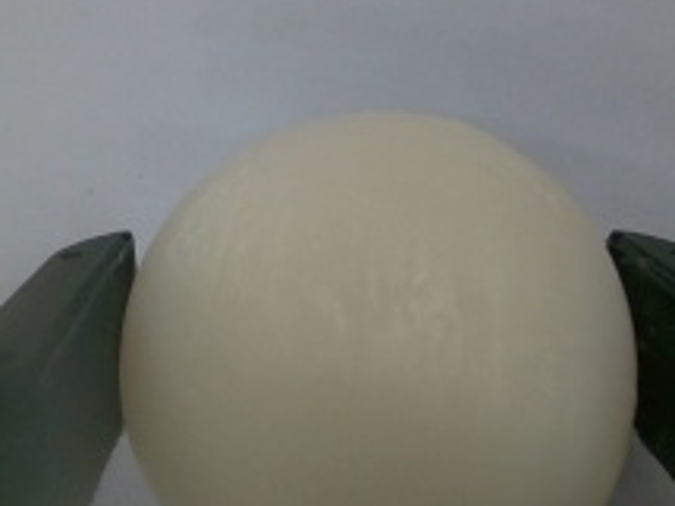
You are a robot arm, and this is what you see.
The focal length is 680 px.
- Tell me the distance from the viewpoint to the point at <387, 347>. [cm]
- 7.1 cm, roughly.
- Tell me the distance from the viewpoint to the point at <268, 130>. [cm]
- 13.7 cm, roughly.
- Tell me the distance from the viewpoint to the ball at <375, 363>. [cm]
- 7.1 cm, roughly.
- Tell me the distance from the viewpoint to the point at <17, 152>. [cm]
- 14.2 cm, roughly.
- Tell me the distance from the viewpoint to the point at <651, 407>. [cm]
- 8.7 cm, roughly.
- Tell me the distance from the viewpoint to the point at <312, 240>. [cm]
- 7.5 cm, roughly.
